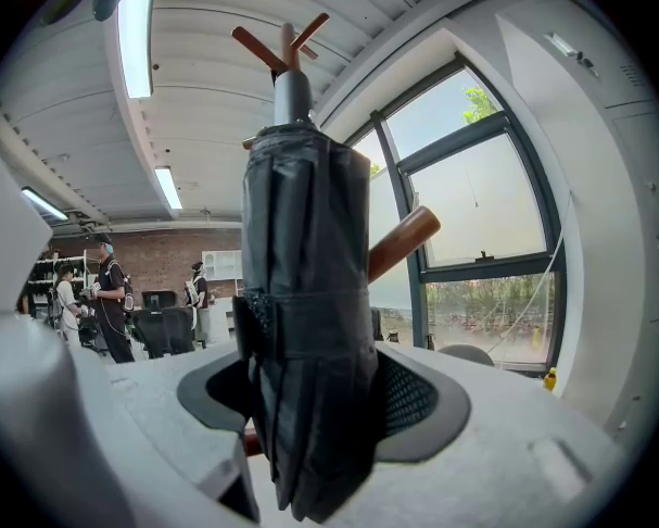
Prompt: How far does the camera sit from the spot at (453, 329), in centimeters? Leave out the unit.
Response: 94.8

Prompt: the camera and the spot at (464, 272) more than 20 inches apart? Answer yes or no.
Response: yes

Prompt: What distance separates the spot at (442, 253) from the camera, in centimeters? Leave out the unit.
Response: 98.9

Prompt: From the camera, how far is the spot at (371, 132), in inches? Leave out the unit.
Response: 52.2

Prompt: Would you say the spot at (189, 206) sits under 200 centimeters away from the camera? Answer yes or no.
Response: no

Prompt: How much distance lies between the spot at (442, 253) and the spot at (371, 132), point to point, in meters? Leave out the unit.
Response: 1.305

